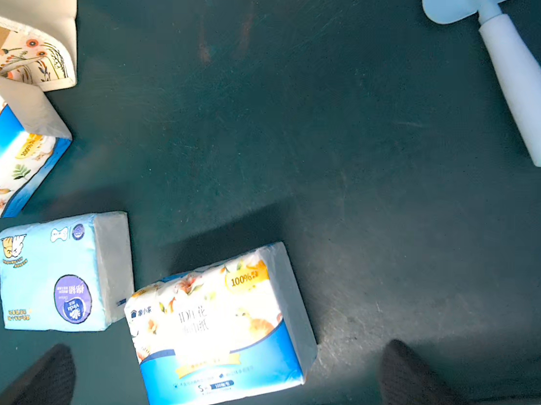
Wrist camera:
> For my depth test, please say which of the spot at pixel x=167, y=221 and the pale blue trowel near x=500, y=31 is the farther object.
spot at pixel x=167, y=221
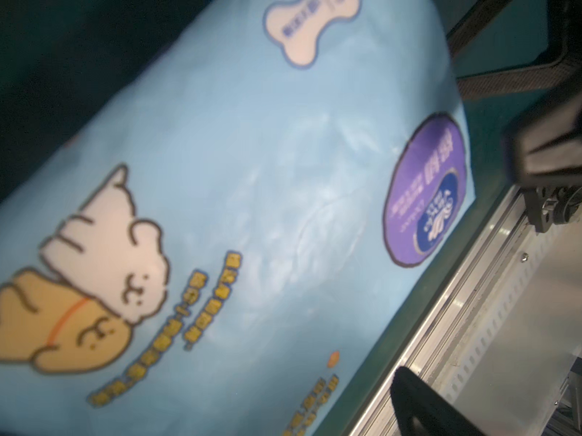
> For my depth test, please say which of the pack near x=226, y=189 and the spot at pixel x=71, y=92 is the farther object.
spot at pixel x=71, y=92
